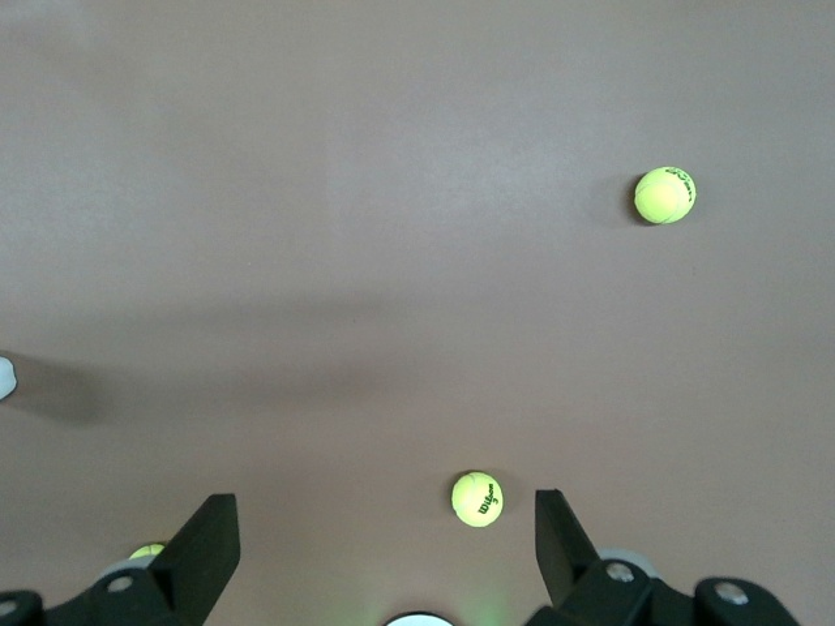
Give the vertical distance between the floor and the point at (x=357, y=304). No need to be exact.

Around 0 centimetres

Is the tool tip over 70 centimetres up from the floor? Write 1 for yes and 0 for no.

0

